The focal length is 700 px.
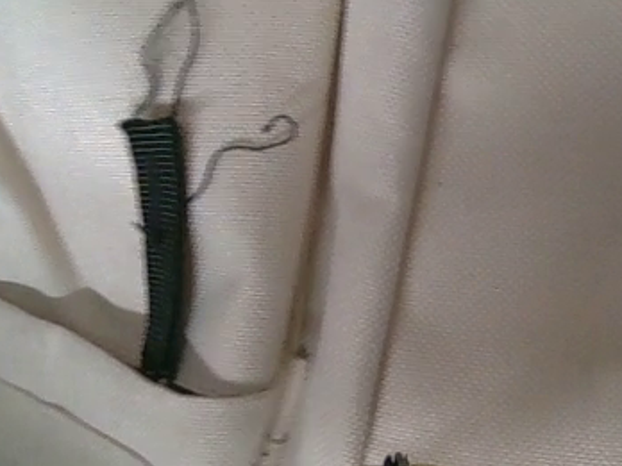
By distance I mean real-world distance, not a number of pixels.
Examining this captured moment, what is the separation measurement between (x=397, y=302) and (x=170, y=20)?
0.065m

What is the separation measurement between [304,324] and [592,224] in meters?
0.058

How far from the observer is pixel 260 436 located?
0.451 feet

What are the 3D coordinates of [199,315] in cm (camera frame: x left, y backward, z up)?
(2.1, -13.5, -1.6)

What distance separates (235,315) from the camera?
0.131 m

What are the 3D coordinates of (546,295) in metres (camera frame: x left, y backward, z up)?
(-0.036, -0.104, -0.010)

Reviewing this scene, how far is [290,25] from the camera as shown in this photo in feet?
0.385

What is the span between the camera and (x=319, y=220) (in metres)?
0.129

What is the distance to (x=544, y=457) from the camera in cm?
10.7

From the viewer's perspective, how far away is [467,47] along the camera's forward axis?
10.1 centimetres

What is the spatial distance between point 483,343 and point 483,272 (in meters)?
0.012

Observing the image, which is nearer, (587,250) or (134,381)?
(587,250)

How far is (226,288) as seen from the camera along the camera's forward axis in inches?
5.14

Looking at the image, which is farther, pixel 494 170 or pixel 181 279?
pixel 181 279

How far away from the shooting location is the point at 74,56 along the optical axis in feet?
0.461

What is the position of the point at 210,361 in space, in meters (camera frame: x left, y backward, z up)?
(0.019, -0.136, -0.025)

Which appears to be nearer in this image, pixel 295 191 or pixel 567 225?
pixel 567 225

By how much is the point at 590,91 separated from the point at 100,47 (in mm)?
91

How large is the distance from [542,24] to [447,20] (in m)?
0.014

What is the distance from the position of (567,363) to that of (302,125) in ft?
0.191

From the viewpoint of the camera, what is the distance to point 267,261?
0.417 ft
